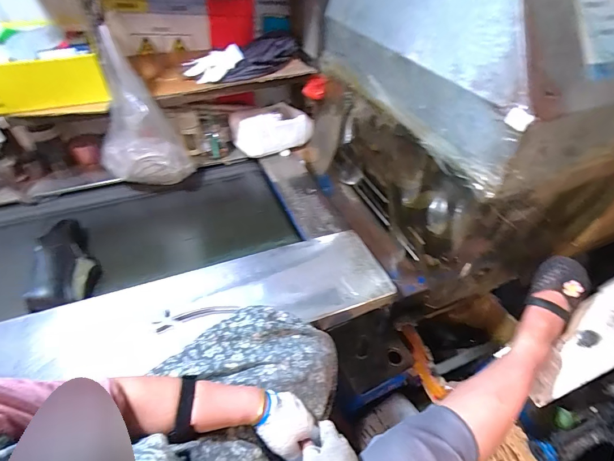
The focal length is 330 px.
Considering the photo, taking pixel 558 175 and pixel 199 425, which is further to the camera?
pixel 558 175

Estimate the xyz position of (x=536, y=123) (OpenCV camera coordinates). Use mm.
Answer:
(359, -167, 520)

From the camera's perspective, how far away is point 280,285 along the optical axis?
2.510 ft

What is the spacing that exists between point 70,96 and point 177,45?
382mm

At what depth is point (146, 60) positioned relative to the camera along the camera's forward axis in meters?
1.06

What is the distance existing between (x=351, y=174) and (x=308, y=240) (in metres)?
0.44

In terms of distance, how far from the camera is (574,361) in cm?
72.5

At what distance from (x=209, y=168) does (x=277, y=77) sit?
37.8 centimetres

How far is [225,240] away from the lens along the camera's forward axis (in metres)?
0.91

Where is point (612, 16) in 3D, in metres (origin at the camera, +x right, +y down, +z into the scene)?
(0.509, -0.357, 0.554)

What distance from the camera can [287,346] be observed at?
657 mm

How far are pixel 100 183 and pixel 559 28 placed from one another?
119.6 centimetres

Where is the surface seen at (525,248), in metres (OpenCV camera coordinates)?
(0.600, 0.049, 0.913)

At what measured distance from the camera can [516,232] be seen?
81.3 centimetres

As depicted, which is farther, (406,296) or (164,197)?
(164,197)

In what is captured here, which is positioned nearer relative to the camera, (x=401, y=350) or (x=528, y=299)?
(x=528, y=299)

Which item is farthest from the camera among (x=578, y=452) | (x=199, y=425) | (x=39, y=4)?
(x=39, y=4)

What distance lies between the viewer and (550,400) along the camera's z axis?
2.376 ft

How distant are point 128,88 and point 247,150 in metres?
0.44

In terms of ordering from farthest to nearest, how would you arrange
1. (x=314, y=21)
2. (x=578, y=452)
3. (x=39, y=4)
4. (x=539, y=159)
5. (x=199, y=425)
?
(x=314, y=21), (x=39, y=4), (x=578, y=452), (x=539, y=159), (x=199, y=425)

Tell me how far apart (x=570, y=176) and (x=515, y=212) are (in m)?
0.11

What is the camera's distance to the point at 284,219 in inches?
37.51

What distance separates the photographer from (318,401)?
0.63 m
